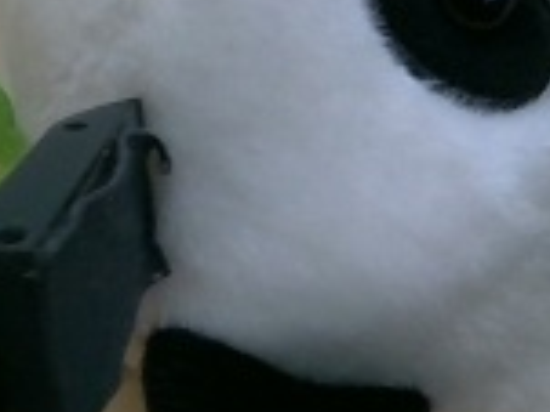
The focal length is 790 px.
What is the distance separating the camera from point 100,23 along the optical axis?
0.117 metres

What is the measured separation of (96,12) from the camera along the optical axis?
0.116 meters

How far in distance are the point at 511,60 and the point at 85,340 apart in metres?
0.068

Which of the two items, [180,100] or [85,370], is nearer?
[85,370]

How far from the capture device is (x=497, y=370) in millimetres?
119

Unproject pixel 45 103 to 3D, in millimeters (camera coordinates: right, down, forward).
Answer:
(-36, -16, 127)

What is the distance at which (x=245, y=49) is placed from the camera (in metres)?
0.108

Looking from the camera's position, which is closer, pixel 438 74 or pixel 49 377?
pixel 49 377

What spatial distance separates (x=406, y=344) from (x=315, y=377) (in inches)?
0.58

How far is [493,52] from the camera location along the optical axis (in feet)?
0.350

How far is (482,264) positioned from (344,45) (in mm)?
36

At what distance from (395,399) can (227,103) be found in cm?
5.0

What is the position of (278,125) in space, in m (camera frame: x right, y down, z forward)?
(0.001, -0.011, 0.109)

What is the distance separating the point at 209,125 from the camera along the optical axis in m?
0.113

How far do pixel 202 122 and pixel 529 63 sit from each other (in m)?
0.047

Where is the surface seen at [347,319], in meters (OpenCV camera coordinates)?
(0.011, 0.016, 0.115)

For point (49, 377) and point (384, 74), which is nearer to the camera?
point (49, 377)

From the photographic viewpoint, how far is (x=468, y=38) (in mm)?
106

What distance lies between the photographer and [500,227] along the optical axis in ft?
0.358

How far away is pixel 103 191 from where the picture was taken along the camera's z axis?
0.079 m

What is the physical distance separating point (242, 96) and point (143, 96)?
1.6 centimetres
